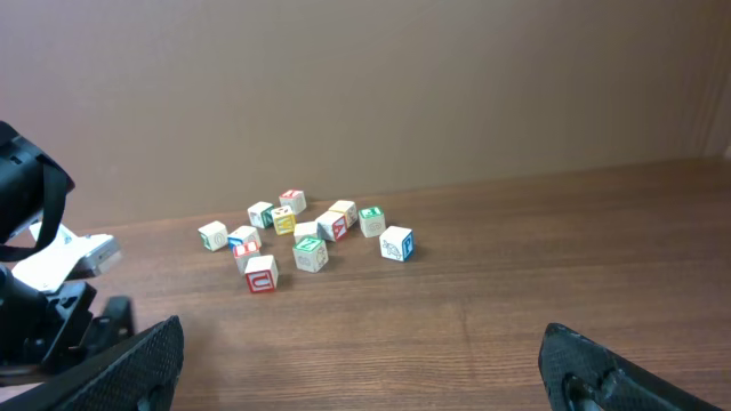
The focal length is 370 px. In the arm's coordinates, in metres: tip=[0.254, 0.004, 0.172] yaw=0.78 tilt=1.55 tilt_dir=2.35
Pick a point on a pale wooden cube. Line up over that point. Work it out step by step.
Pale wooden cube: pixel (311, 249)
Spot straight below the gripper: below the picture
Gap right in the picture ≈ -0.084 m
Gap up in the picture ≈ 0.309 m
Picture right, in the arm's axes = (cos(yaw), sin(yaw)) = (cos(0.78), sin(0.78)) = (0.711, 0.703)
Picture up, in the arm's axes = (-sin(yaw), cos(yaw)) = (-0.703, 0.711)
Move = gap right × picture right + gap up × picture up = -0.084 × (0.711, 0.703) + 0.309 × (-0.703, 0.711) = (-0.277, 0.161) m
Target = tip + move = (0.254, 0.004) + (-0.277, 0.161) = (-0.023, 0.165) m
Length of the move = √((-0.277)² + 0.161²) = 0.320 m
Lined up to begin with (within 0.02 m)? 0.320 ≥ 0.02, so no
